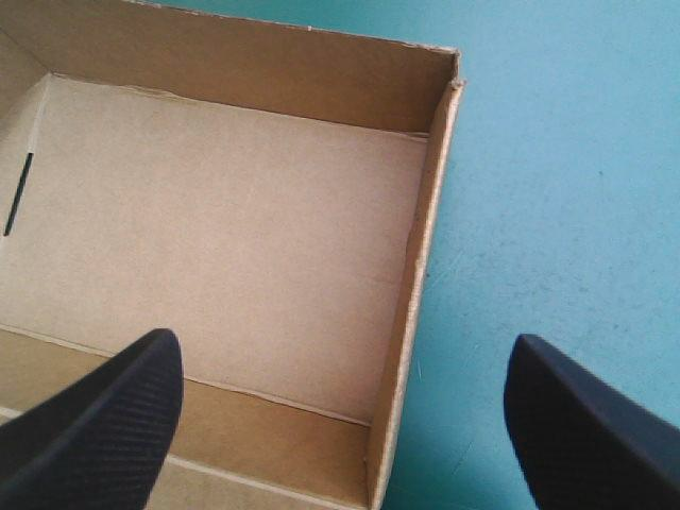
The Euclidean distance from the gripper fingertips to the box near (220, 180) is 0.237 m.
